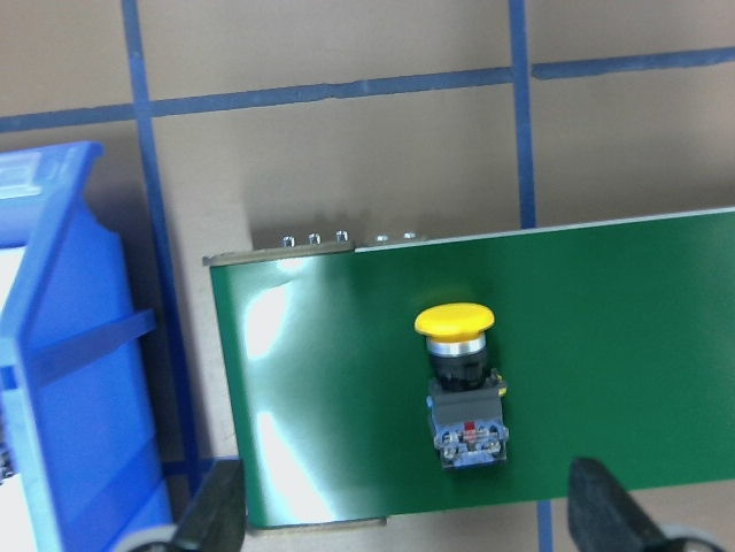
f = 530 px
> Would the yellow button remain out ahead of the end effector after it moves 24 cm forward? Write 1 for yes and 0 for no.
0
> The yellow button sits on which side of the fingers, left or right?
right
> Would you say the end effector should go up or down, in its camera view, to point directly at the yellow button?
up
